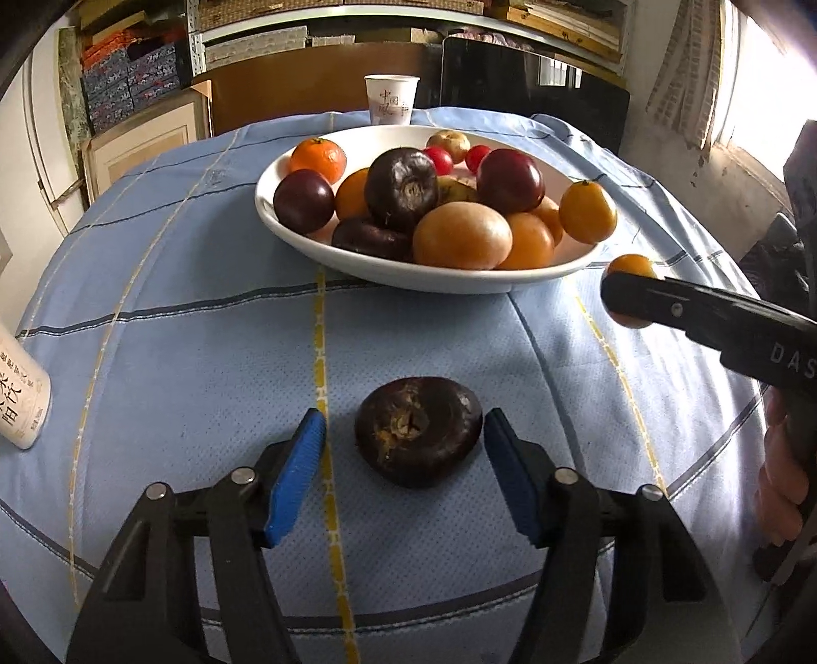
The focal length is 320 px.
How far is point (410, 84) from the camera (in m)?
0.308
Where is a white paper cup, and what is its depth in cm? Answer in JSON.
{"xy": [389, 93], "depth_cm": 31.0}
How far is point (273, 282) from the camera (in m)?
0.173
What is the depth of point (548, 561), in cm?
4.7
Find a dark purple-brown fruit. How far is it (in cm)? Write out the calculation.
Location: (415, 427)
Edge pixels: (374, 391), (460, 460)
Apparent span = √((460 - 374)² + (460 - 391)²) = 110 px
Physical span ≈ 4.0 cm
Depth = focal length · physical span / apparent span = 320 · 4.0 / 110 = 11.6 cm
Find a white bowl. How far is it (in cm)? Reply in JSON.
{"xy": [361, 144], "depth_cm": 26.6}
